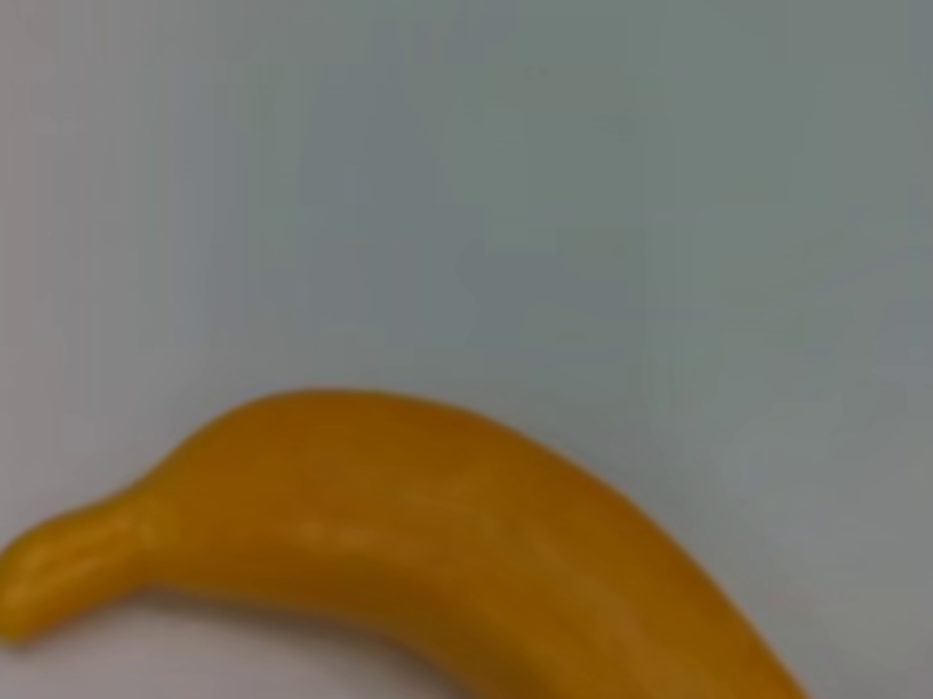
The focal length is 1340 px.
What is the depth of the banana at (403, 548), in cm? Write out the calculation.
Real span: about 3.8 cm
Edge pixels: (393, 638), (422, 400)
Apparent span = sqrt((422 - 393)^2 + (638 - 400)^2) = 240 px
Depth = focal length * real span / apparent span = 1340 * 3.8 / 240 = 21.2 cm
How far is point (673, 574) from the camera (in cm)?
20.9
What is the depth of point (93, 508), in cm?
21.8
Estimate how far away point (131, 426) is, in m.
0.24
